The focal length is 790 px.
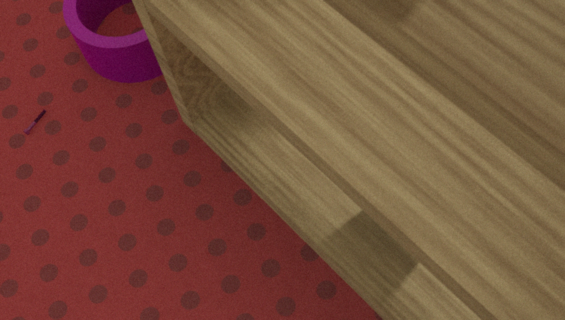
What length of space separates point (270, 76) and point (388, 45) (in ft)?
0.57

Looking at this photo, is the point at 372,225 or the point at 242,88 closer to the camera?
the point at 242,88

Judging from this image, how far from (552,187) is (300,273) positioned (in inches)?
8.64

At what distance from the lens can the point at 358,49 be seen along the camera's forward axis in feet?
1.41

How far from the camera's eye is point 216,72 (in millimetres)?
450

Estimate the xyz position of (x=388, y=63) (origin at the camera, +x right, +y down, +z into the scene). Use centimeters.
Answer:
(5.7, -5.2, 42.3)

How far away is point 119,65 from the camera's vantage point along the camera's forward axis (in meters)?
0.62

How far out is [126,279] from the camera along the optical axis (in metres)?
0.56

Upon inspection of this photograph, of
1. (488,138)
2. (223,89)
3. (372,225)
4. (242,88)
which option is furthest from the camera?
(223,89)

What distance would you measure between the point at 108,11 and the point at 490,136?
400 millimetres

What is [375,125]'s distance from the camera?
406mm

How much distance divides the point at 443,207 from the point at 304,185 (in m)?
0.19

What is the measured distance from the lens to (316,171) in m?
0.57

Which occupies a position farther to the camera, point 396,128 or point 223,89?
point 223,89

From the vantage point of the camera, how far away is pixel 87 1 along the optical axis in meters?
0.65

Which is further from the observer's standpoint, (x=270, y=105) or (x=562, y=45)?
(x=270, y=105)

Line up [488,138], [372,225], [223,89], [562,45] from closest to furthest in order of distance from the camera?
[562,45]
[488,138]
[372,225]
[223,89]

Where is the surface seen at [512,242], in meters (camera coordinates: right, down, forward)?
(0.108, 0.039, 0.368)

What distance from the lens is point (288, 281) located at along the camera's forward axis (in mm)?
549

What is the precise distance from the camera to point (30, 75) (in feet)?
2.16

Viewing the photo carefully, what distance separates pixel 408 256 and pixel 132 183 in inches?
8.52

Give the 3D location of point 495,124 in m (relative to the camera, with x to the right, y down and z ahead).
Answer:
(0.065, -0.011, 0.239)

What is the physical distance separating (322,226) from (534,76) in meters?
0.33
